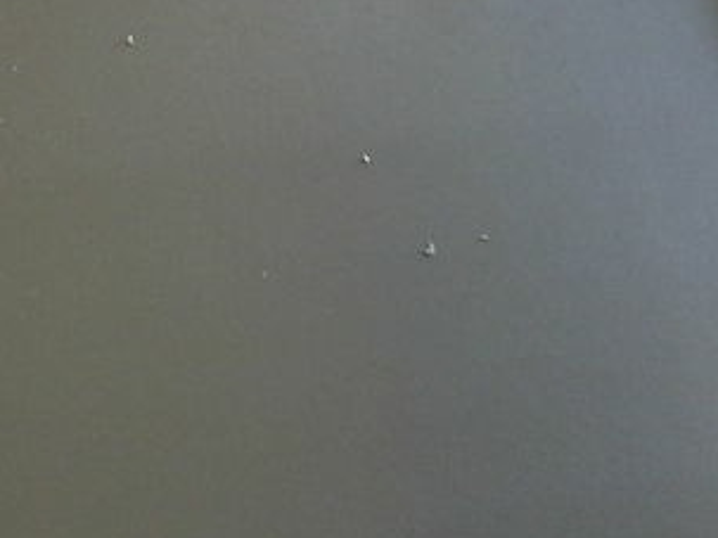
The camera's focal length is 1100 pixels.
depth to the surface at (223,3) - 47.4 centimeters
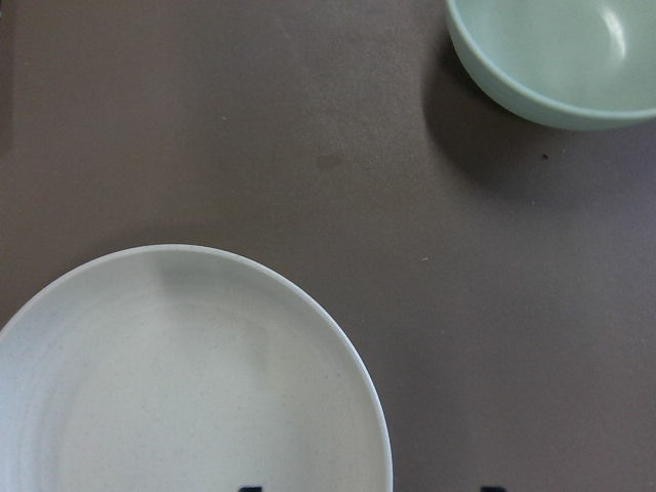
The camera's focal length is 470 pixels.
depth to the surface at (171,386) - 23.8 centimeters
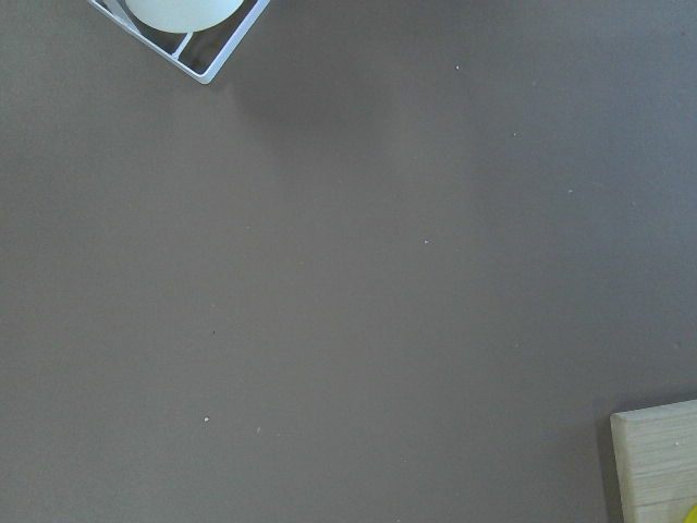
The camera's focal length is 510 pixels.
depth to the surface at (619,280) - 38.3 centimeters
